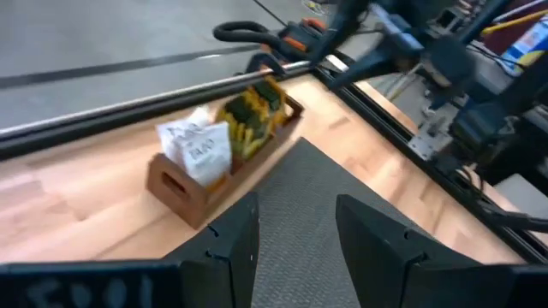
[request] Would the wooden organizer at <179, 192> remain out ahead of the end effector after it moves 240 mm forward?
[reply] No
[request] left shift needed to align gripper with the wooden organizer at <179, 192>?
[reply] Yes
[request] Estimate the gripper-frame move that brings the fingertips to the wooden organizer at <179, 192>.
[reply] 113 mm left, then 80 mm down, then 165 mm forward
